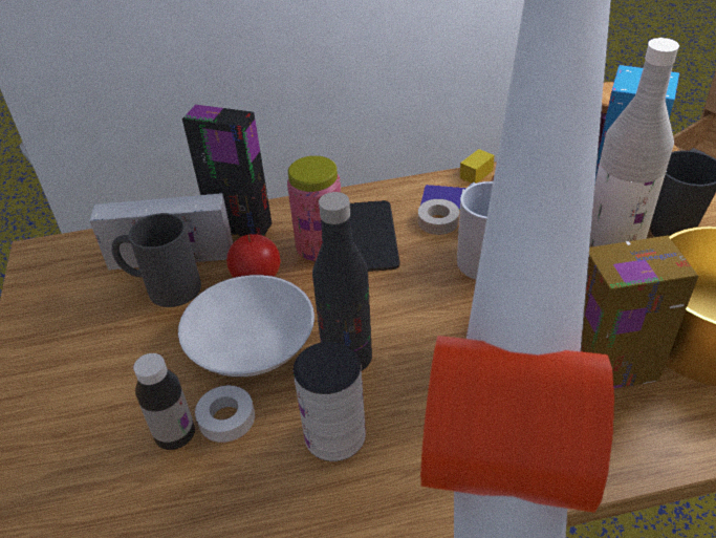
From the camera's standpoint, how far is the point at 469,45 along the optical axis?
4.276 ft

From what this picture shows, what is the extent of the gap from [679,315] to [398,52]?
0.737 meters

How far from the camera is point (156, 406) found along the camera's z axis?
0.726 metres

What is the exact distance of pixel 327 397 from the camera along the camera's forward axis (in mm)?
681

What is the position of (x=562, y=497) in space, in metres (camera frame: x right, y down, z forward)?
(0.088, 0.099, 0.309)

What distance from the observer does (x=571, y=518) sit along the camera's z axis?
0.711m

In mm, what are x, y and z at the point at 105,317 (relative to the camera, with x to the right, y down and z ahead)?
(-327, 62, 934)

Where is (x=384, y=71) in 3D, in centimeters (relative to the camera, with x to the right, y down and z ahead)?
(4.7, -35.3, 130.1)

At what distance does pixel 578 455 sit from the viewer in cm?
29.8

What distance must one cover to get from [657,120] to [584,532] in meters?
1.087

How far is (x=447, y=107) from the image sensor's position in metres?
1.378

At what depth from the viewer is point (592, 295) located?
741 mm

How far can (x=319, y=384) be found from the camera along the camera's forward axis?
68.1 centimetres

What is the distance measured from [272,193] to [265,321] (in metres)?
0.557

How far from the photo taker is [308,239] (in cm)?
96.3

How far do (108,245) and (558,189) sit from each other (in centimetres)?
74.5

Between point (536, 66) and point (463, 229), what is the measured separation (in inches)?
19.79
